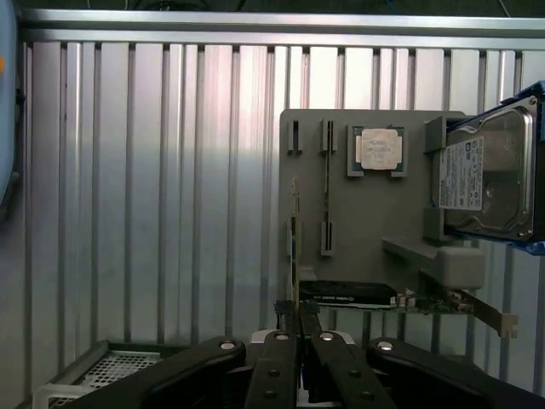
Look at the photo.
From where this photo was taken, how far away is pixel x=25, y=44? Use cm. 38.4
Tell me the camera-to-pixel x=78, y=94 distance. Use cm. 38.6
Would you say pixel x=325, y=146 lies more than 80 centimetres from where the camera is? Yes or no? No
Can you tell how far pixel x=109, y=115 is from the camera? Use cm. 38.6
